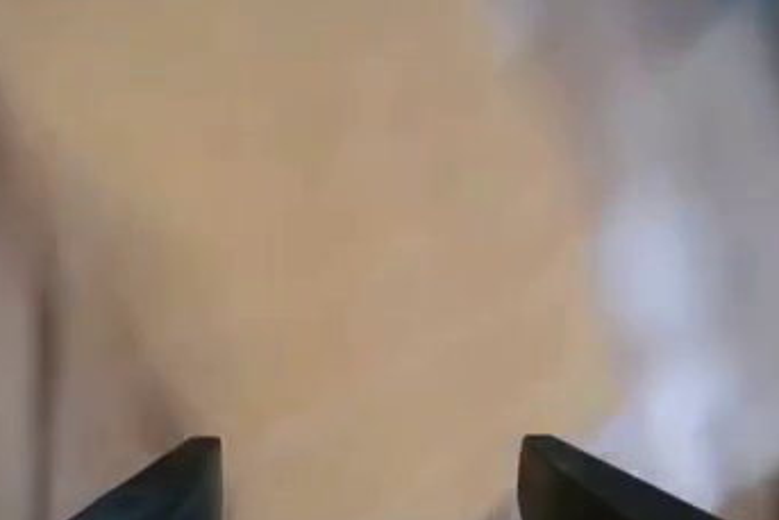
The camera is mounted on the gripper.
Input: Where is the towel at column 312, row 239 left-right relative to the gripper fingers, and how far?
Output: 9 mm left, approximately.
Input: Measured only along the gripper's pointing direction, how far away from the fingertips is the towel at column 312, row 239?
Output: 150 mm.
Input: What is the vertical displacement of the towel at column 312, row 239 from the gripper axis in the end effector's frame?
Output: I'd say 4 mm up.
